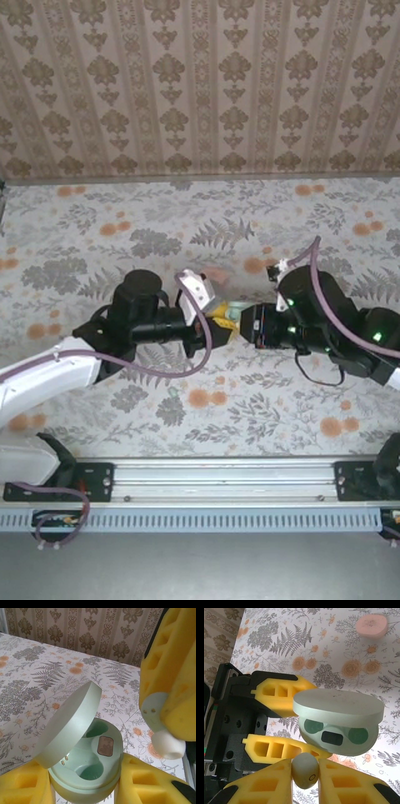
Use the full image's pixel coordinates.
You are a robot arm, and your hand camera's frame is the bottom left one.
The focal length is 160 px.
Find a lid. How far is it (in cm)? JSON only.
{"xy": [71, 726], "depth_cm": 6.0}
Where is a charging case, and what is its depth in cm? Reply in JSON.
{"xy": [71, 779], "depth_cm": 7.0}
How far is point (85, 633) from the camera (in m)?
0.631
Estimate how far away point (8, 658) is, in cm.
52.6
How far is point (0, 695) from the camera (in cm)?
39.7
